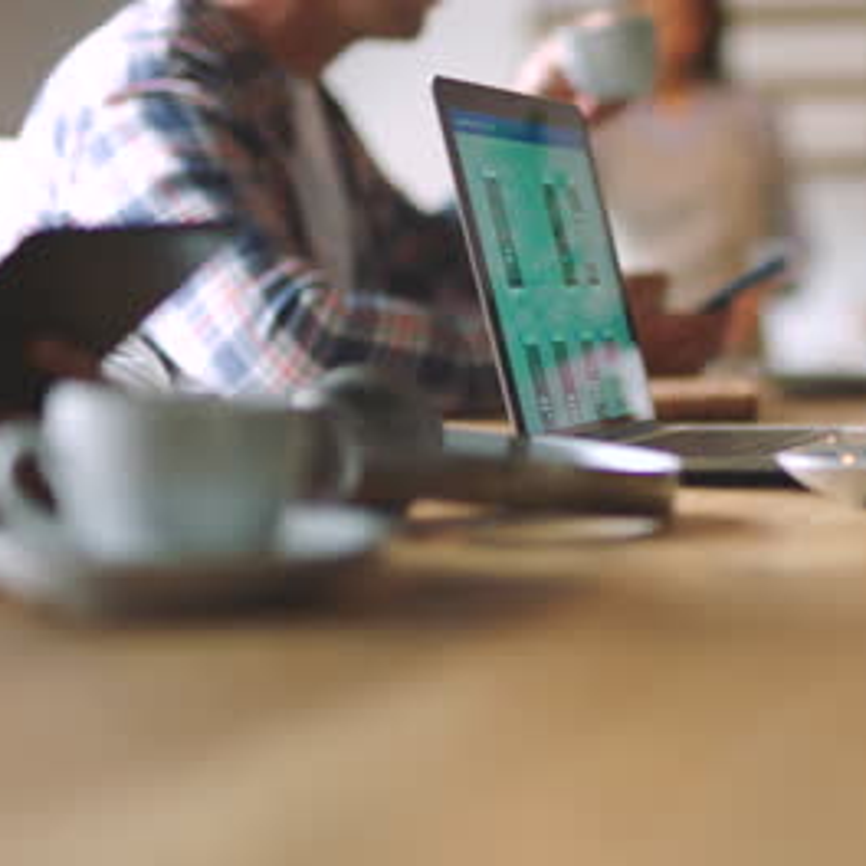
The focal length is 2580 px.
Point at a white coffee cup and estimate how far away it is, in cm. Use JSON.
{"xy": [159, 474], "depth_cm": 87.9}
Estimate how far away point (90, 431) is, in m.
0.881
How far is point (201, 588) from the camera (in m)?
0.880
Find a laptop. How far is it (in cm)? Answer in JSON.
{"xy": [585, 296], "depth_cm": 140.4}
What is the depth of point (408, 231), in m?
2.059
